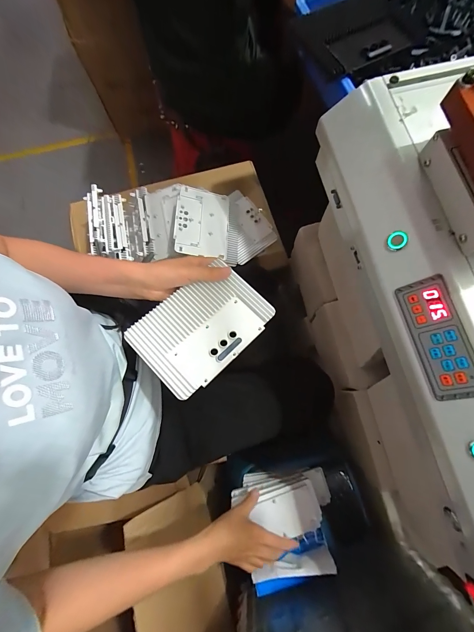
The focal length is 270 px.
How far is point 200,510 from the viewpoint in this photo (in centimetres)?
63.2

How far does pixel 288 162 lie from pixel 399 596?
40.24 inches

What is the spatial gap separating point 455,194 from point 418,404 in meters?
0.207

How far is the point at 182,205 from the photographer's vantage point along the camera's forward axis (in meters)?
0.673

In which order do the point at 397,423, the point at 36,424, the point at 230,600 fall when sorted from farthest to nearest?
1. the point at 230,600
2. the point at 397,423
3. the point at 36,424

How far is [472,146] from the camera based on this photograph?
0.792ft

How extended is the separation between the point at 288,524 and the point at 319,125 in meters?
0.657

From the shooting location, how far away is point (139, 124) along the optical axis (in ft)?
3.741

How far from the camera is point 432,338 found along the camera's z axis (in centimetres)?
26.8

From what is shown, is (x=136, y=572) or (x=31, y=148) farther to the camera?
(x=31, y=148)

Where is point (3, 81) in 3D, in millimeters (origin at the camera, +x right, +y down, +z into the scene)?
(-1060, -1065, 1241)

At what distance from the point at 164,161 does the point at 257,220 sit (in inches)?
29.01

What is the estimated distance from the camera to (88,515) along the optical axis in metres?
0.652

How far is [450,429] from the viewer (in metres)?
0.259

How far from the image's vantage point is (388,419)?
54.7 cm

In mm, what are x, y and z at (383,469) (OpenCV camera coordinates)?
(293, 308, 548)

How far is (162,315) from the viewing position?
1.305 ft

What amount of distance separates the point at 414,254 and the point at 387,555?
58.1 cm

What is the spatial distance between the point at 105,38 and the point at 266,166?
705 millimetres

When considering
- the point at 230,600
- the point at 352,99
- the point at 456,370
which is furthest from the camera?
the point at 230,600

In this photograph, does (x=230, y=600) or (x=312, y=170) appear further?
(x=312, y=170)

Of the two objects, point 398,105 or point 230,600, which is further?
point 230,600

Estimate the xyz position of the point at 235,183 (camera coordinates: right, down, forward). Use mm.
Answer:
(-4, -427, 881)
